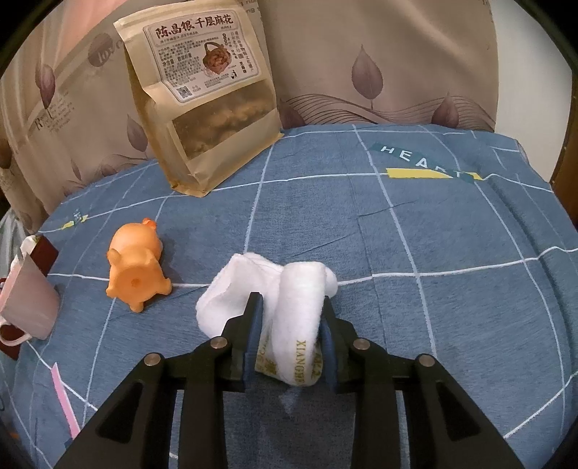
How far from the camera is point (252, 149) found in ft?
0.88

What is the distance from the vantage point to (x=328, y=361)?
75mm

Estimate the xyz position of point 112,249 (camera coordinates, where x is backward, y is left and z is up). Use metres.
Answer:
(-0.116, 0.118, -0.003)

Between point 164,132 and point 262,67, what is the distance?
16.2 centimetres

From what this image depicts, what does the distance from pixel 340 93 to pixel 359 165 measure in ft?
0.54

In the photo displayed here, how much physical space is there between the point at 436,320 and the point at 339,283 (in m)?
0.07

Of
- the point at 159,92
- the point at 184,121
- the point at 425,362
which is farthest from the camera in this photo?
the point at 184,121

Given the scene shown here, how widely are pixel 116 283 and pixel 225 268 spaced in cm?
8.4

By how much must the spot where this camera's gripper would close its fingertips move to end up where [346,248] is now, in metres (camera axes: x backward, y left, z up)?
(-0.026, -0.041, 0.034)

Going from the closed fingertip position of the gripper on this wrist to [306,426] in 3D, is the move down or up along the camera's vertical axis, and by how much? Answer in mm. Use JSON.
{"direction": "down", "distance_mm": 55}

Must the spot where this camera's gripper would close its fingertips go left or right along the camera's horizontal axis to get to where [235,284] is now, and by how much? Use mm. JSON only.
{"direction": "left", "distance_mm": 30}

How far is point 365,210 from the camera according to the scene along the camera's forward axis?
17.8 cm

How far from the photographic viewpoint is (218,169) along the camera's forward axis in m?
0.23

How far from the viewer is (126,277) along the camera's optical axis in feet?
0.40

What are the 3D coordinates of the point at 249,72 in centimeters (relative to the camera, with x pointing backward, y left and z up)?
(-21.6, 4.9, 21.8)

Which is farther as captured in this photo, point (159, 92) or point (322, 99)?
point (322, 99)

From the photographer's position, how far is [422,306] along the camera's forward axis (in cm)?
11.5

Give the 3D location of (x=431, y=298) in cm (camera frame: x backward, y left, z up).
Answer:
(-11.7, -9.1, -3.4)

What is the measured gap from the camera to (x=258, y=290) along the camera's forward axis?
4.67 inches

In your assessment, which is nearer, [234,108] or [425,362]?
[425,362]

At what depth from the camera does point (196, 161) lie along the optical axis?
209 millimetres

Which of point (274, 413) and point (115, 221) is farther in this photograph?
point (115, 221)

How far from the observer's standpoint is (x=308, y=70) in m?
0.26

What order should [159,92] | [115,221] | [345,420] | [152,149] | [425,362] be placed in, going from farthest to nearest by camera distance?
[115,221] → [152,149] → [159,92] → [345,420] → [425,362]

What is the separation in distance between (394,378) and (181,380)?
76mm

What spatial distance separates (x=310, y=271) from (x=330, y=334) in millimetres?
32

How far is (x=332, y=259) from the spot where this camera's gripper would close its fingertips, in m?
0.04
